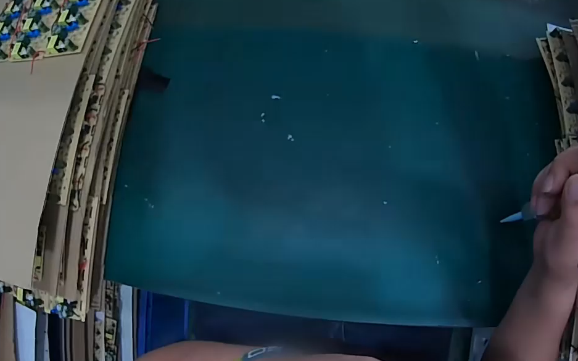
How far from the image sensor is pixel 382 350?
0.466 meters

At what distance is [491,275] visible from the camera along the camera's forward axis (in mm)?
375

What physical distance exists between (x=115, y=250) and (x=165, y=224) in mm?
73

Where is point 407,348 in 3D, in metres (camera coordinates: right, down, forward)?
(0.161, 0.230, 0.464)

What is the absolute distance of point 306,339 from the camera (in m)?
0.483

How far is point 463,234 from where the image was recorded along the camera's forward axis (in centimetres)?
38.7

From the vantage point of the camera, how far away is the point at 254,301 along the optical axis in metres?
0.397

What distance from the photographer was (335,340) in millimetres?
483

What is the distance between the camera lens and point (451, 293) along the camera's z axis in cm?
37.5

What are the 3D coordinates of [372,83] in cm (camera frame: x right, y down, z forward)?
(9.8, -11.4, 43.1)

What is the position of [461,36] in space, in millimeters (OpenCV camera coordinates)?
(229, -189, 440)

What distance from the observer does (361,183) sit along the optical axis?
16.13 inches

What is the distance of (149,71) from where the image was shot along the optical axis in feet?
1.507
